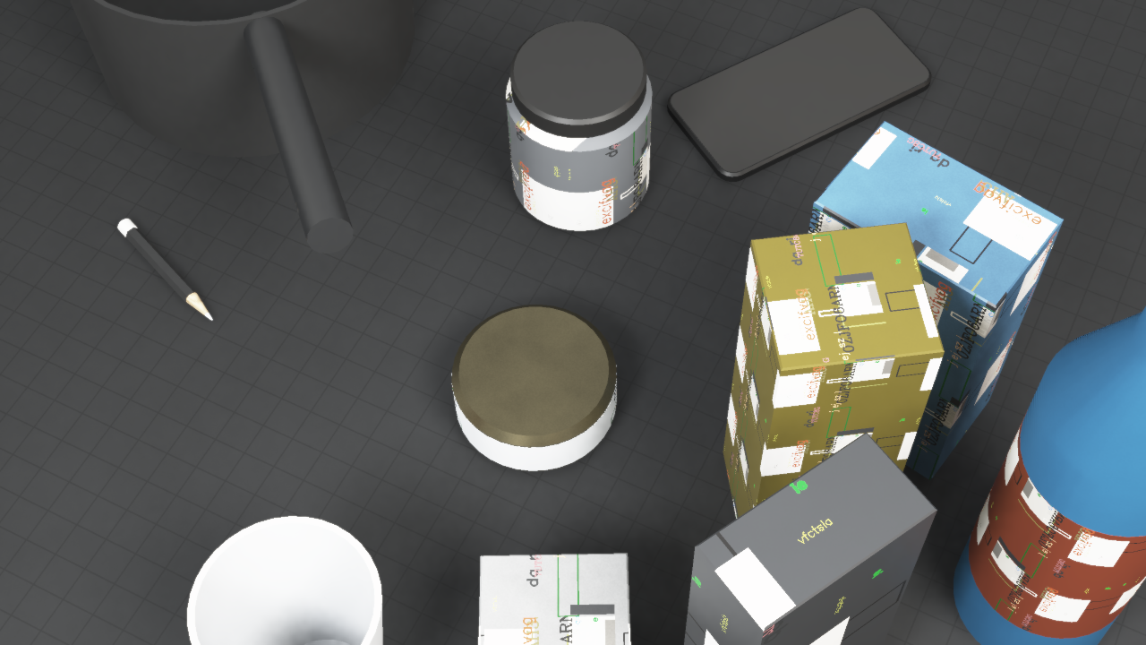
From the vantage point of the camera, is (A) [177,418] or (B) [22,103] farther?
(B) [22,103]

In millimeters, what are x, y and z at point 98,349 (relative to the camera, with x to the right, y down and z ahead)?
(-259, 15, 866)

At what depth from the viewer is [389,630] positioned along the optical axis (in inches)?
30.57

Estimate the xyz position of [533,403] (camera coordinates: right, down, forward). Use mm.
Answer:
(-20, 41, 803)

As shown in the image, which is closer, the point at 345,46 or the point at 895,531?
the point at 895,531

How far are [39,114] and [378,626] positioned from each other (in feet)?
1.487

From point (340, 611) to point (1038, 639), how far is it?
323 mm

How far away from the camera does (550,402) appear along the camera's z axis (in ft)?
2.635

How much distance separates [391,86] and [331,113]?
5.0cm

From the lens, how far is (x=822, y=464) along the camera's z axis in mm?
610

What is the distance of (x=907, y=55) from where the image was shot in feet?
3.143

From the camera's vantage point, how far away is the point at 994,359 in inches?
30.08

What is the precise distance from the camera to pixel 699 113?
0.937 metres

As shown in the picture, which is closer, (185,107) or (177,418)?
(177,418)

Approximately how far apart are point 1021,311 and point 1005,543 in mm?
119

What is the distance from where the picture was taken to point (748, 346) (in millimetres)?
704

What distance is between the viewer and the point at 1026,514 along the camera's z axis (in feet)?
2.174
